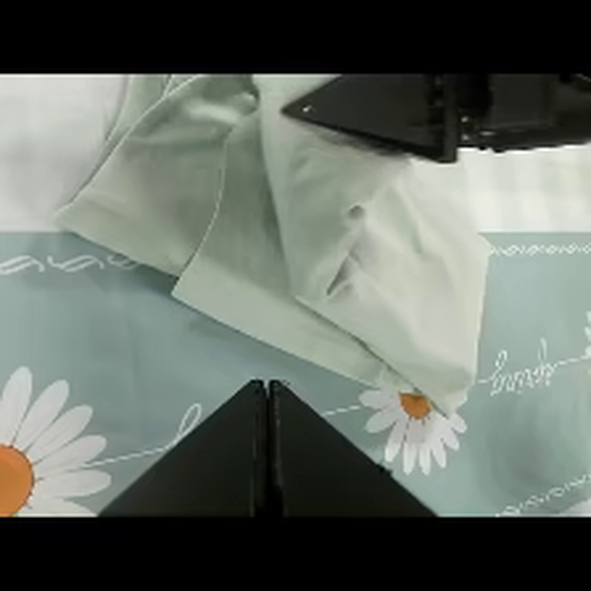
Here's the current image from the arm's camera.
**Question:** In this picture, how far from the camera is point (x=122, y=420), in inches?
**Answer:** 14.3 inches

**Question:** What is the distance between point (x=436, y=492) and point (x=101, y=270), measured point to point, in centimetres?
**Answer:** 30.8 centimetres

